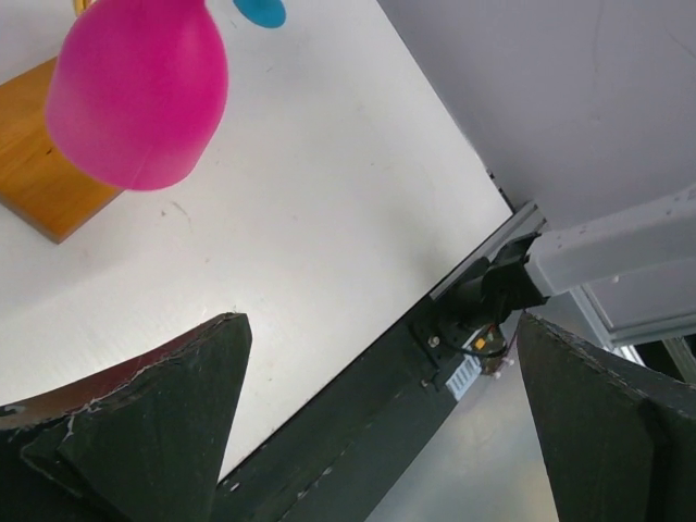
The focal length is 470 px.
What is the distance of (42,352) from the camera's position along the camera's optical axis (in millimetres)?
387

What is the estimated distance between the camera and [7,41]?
454mm

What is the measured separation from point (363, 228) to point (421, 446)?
27.0cm

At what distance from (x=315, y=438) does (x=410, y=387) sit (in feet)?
0.444

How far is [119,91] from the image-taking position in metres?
0.225

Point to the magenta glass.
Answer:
(136, 91)

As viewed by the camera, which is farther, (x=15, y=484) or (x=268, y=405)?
(x=268, y=405)

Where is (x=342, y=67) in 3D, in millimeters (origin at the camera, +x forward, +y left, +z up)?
(674, 7, 274)

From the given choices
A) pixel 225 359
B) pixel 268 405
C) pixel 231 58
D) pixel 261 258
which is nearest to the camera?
pixel 225 359

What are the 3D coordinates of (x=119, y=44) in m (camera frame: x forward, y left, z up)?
(0.215, 0.100, 0.095)

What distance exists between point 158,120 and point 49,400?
0.183 meters

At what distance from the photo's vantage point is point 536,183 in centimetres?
80.7

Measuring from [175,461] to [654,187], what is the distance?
782 millimetres

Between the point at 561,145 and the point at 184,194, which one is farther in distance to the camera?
the point at 561,145

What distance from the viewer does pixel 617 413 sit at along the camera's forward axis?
80mm

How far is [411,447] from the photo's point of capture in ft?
1.737

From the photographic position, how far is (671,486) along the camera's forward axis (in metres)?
0.064

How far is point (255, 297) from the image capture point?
1.621 feet
